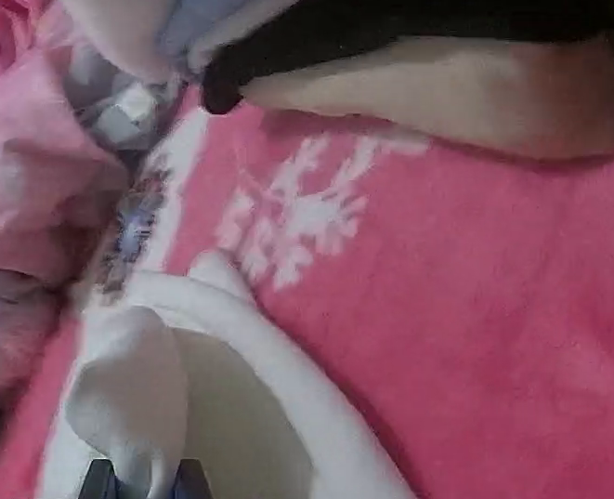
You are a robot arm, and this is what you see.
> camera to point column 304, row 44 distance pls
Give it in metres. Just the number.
0.184
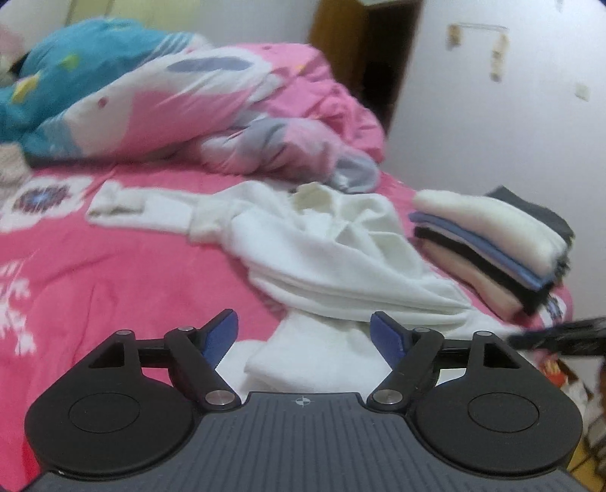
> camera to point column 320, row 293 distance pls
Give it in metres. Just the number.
0.275
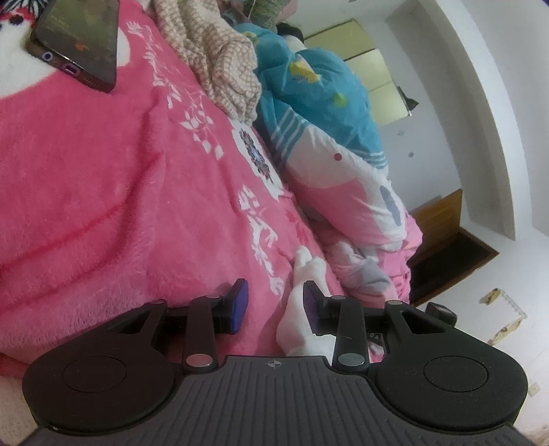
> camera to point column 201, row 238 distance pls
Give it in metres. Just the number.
0.148
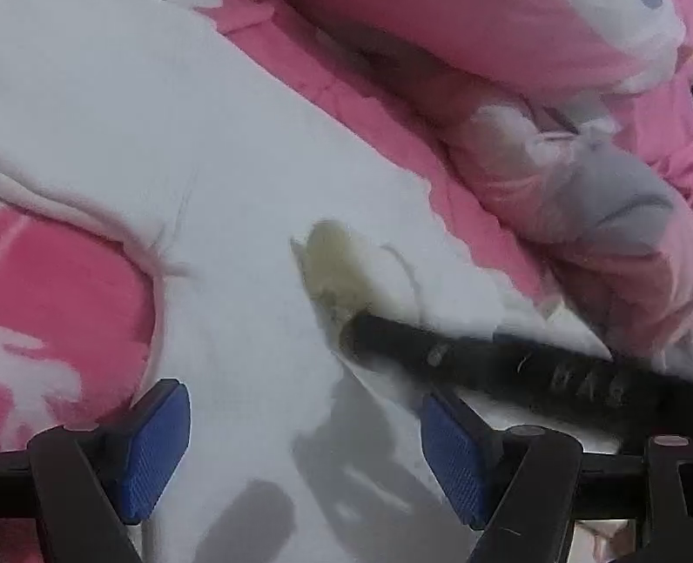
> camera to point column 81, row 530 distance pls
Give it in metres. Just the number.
0.071
